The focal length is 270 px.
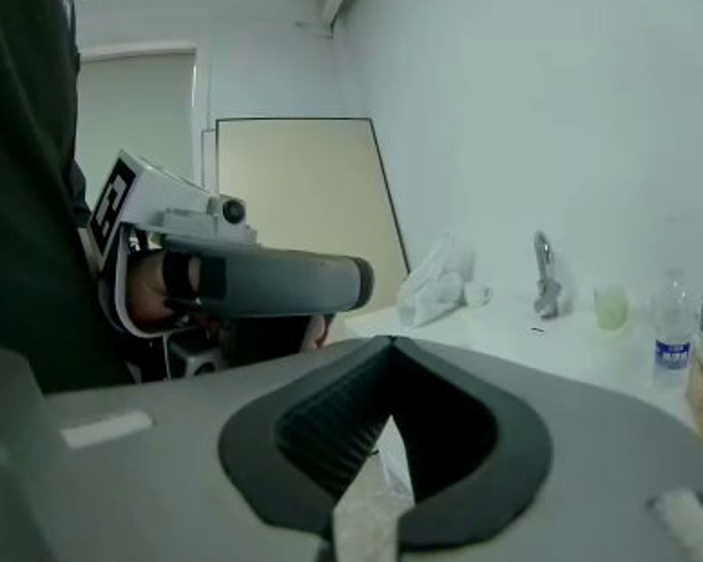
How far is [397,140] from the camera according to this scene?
1247 mm

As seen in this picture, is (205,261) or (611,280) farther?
(611,280)

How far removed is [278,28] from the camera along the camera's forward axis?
144.9 centimetres

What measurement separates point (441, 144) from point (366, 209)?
55.7 cm

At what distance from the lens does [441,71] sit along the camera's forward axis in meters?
0.84

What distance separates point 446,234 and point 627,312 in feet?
1.99

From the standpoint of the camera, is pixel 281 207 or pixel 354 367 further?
pixel 281 207

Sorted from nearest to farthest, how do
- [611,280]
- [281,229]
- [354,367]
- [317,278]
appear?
1. [354,367]
2. [317,278]
3. [611,280]
4. [281,229]

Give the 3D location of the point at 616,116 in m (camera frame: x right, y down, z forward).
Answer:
(0.615, -0.346, 0.374)

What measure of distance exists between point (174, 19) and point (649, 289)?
9.087 ft

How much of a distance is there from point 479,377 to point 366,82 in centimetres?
178.6

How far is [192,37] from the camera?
1.30 metres

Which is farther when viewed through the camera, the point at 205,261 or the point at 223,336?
the point at 223,336

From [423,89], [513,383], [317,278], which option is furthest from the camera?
[423,89]

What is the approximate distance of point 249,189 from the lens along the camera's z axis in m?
1.26

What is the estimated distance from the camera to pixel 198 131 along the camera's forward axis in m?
1.42

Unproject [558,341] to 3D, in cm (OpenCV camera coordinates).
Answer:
(52.0, 18.7, 60.3)

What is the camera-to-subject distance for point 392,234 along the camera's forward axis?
145.1cm

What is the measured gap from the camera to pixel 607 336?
19.69 inches

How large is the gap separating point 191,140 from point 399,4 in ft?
4.95

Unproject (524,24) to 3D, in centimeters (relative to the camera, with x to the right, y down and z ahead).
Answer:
(49.7, -73.5, 46.8)

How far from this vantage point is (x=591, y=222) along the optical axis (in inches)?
20.98

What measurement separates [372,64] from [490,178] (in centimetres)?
110.0
